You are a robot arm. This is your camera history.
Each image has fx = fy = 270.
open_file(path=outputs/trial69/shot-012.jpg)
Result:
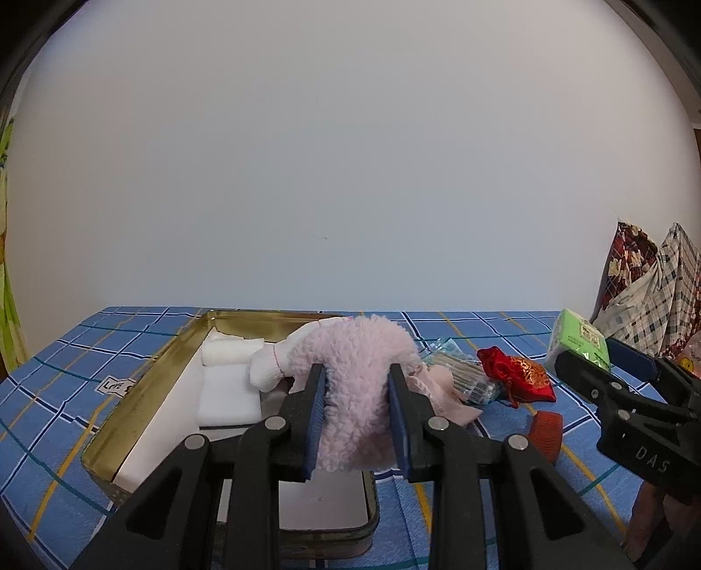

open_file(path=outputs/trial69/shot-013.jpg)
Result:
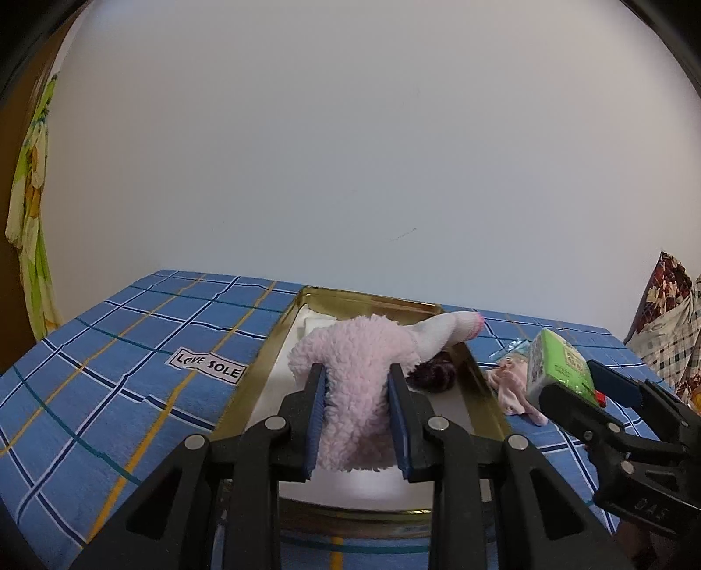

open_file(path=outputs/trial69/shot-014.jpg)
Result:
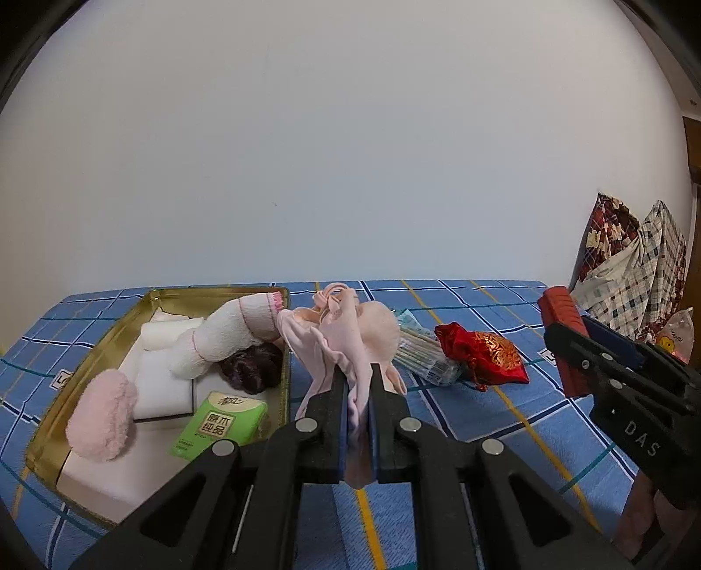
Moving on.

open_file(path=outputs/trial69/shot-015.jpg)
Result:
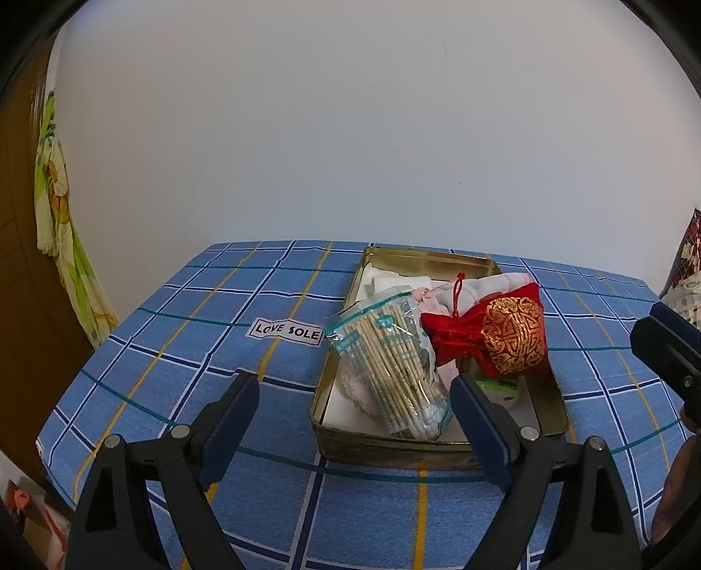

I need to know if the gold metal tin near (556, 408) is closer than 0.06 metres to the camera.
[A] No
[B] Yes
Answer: [A] No
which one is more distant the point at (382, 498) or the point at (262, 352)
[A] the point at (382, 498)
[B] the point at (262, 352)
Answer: [B] the point at (262, 352)
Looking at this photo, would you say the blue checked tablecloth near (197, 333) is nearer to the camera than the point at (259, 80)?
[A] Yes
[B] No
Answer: [A] Yes
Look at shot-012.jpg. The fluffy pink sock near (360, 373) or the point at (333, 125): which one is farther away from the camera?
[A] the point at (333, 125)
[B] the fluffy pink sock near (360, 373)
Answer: [A] the point at (333, 125)
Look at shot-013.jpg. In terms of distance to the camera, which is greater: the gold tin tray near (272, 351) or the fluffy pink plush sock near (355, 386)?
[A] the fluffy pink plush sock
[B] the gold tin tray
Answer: [B] the gold tin tray
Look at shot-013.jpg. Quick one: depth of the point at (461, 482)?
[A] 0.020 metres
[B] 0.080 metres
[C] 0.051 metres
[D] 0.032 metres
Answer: [C] 0.051 metres
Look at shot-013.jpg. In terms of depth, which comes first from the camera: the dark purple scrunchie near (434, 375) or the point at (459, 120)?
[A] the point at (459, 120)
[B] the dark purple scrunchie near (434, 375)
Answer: [B] the dark purple scrunchie near (434, 375)
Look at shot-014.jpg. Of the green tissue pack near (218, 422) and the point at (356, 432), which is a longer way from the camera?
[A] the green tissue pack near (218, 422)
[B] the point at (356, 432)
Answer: [A] the green tissue pack near (218, 422)
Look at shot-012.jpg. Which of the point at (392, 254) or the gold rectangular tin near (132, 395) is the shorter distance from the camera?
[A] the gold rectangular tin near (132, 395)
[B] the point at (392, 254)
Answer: [A] the gold rectangular tin near (132, 395)
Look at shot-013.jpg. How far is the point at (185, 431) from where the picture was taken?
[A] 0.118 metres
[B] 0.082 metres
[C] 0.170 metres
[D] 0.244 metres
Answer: [C] 0.170 metres
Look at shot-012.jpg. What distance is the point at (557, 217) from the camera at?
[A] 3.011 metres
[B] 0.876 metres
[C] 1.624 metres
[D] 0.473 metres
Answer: [D] 0.473 metres
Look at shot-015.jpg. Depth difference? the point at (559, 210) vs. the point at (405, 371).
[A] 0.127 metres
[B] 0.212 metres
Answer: [B] 0.212 metres
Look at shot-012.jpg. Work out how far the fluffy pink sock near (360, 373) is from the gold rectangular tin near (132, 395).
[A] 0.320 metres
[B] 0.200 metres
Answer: [B] 0.200 metres
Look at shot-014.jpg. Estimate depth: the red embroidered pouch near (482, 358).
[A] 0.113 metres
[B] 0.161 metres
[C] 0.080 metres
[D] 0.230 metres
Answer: [D] 0.230 metres
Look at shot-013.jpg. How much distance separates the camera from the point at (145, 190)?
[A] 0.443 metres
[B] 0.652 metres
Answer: [A] 0.443 metres
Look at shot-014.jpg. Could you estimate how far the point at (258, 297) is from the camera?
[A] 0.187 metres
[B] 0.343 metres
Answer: [A] 0.187 metres
